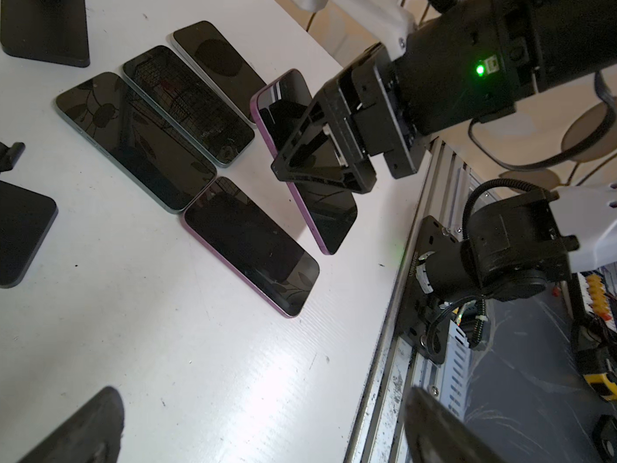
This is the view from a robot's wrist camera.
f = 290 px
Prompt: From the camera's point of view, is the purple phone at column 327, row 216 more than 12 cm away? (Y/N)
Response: Y

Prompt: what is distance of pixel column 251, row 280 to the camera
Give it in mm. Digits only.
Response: 276

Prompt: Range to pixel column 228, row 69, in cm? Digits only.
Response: 36.7

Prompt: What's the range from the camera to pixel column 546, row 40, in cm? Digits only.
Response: 14.5

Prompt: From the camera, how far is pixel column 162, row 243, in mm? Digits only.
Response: 247

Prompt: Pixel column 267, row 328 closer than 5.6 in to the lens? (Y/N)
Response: N

